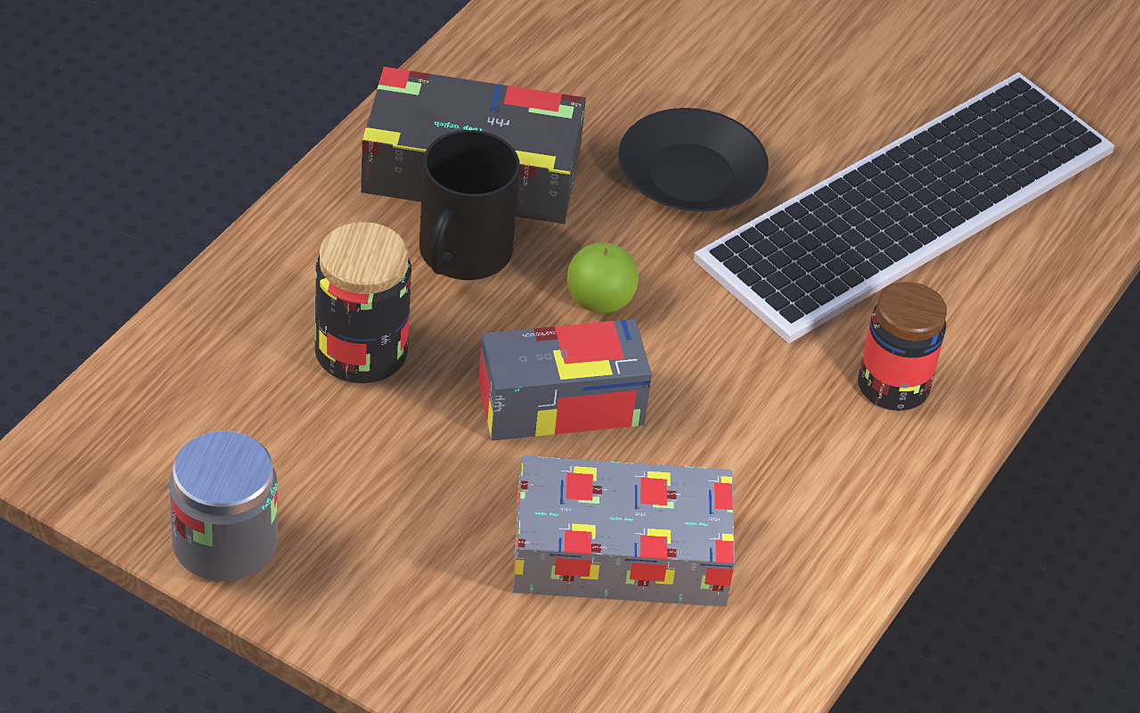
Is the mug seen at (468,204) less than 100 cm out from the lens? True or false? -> false
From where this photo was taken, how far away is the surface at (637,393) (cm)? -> It's roughly 237 cm from the lens.
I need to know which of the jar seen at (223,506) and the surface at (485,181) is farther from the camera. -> The surface at (485,181) sits farther back.
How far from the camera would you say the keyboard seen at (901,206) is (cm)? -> Approximately 259 cm.
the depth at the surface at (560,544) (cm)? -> Roughly 223 cm from the viewpoint.
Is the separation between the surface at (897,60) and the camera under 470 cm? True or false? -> true
